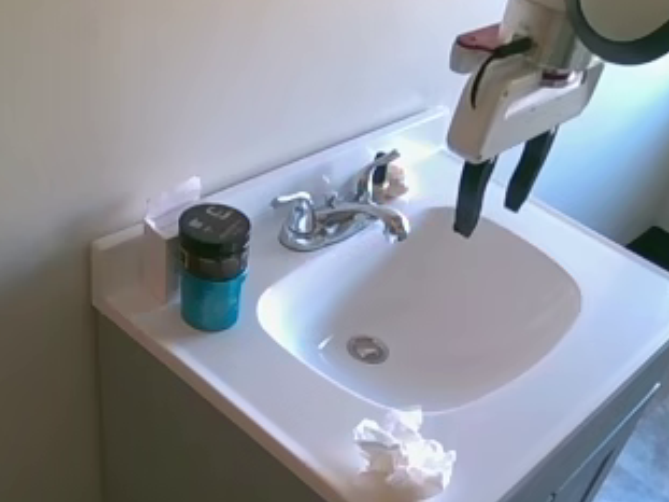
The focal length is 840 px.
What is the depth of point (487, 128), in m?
0.704
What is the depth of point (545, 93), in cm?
75.4
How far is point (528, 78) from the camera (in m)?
0.709
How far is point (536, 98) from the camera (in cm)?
74.6
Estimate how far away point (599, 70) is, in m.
0.795
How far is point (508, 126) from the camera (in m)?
0.731
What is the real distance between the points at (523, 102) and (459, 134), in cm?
6.8
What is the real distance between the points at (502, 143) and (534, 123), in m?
0.050
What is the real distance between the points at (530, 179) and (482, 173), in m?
0.107
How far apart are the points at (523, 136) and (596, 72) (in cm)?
11.0
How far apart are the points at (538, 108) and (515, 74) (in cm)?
6.8
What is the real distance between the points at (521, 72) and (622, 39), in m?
0.134
